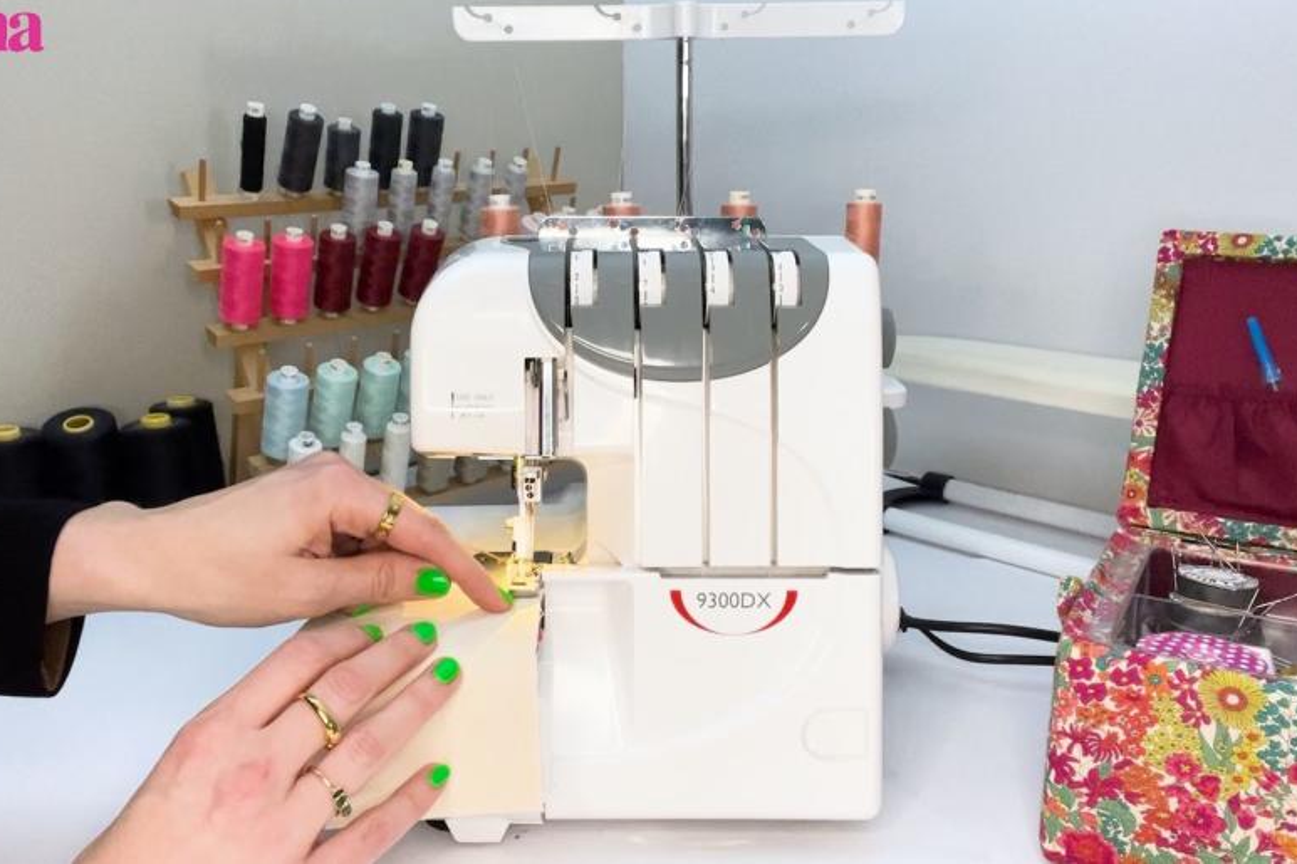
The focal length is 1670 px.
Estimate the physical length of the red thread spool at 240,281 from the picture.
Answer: about 6.6 cm
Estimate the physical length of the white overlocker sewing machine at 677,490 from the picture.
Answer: about 38.3 cm
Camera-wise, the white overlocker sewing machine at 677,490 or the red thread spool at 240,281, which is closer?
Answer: the white overlocker sewing machine
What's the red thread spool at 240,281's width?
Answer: about 2.8 cm
